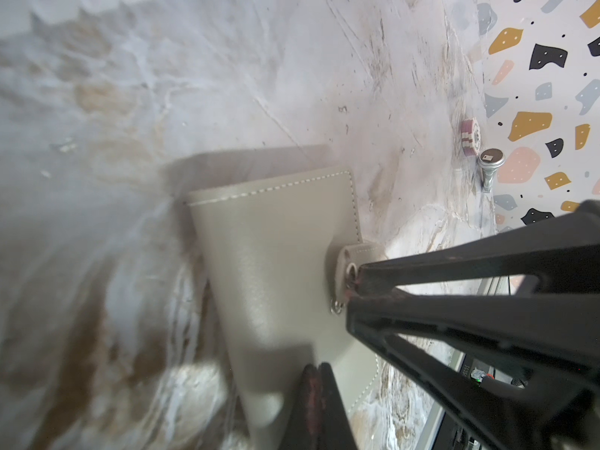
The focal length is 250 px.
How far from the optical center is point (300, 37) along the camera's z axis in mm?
115

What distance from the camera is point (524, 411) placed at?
0.074 m

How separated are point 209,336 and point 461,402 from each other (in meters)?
0.087

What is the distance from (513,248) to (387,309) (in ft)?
0.152

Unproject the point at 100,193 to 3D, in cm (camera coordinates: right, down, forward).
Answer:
(-5.0, -0.7, 6.8)

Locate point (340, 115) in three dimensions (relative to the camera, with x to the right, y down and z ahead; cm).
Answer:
(2.2, -5.3, 13.2)

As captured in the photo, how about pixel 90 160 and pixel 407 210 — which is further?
pixel 407 210

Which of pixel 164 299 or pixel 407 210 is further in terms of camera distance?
pixel 407 210

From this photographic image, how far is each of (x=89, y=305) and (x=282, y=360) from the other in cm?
5.7

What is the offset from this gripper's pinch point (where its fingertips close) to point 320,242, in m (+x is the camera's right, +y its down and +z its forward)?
(0.002, -0.047, 0.007)

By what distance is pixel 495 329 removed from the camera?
0.061 metres

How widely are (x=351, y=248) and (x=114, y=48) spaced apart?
94 mm

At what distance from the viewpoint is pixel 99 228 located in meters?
0.068

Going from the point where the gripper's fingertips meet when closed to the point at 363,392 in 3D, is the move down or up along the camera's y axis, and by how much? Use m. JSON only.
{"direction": "down", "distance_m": 0.027}

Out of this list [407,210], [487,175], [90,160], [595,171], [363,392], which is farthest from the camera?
[595,171]

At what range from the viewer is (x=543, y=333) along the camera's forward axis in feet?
0.182

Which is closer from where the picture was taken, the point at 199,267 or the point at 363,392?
the point at 199,267

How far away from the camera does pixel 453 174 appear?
25.5 cm

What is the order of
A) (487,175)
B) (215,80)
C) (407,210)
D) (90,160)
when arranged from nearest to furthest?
(90,160) < (215,80) < (407,210) < (487,175)

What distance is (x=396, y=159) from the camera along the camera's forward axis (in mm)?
173

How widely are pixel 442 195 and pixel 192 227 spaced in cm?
22.8

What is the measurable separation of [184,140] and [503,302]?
10.3 centimetres

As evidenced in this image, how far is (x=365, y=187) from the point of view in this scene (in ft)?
0.484

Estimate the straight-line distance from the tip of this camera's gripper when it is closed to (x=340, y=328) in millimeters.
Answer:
22

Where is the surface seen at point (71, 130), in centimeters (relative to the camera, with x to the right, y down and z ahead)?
(-5.4, -2.1, 6.5)

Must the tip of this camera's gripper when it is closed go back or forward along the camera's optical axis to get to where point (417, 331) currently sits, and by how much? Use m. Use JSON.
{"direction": "back", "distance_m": 0.017}

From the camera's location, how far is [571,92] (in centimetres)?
33.9
